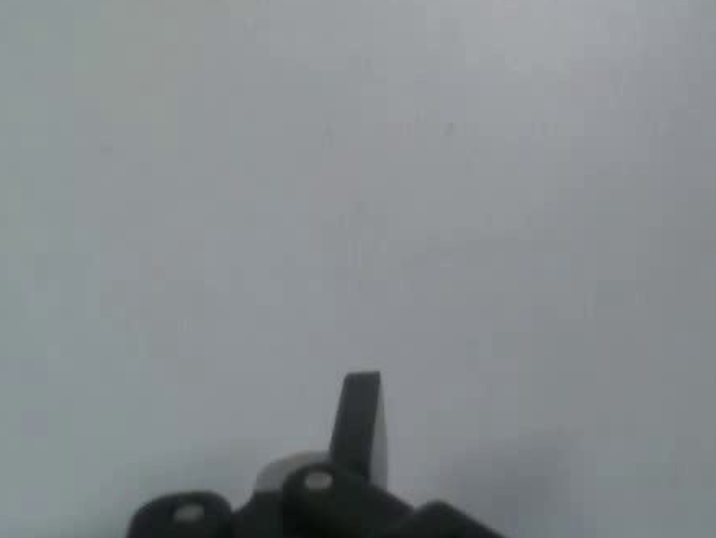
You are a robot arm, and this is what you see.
Tell me how far into the scene the spot at 674,44 sits, measured from the camera. Report lengths in cm. Tell me briefly.
27.7 cm from the camera.
The spot at 584,185 — depth, in cm? Tell me briefly.
Close to 27.7 cm.
How far does the spot at 693,143 lie from the point of view of this shot, in cm? Tell me briefly.
Close to 28.0 cm.
Tell me the distance from the camera to the spot at 138,304. Report lengths in cm. Tell me briefly.
Roughly 26.5 cm.
